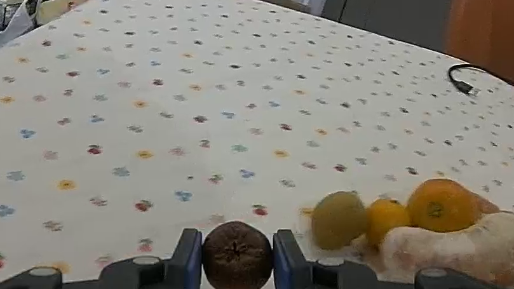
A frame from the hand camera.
### How far should the jaws open to grab the greenish fruit at 338,216? Tell me briefly.
roughly 0.028 metres

### how far is the greenish fruit at 338,216 from the dark brown wrinkled fruit at 236,250 in real life
Answer in a sentence.
They're about 0.089 metres apart.

### For this image, determine the depth of the dark brown wrinkled fruit at 236,250. Tell me briefly.
Roughly 0.137 metres from the viewpoint.

### Depth of the greenish fruit at 338,216 from the viewer? Tell me briefly.
Looks like 0.213 metres.

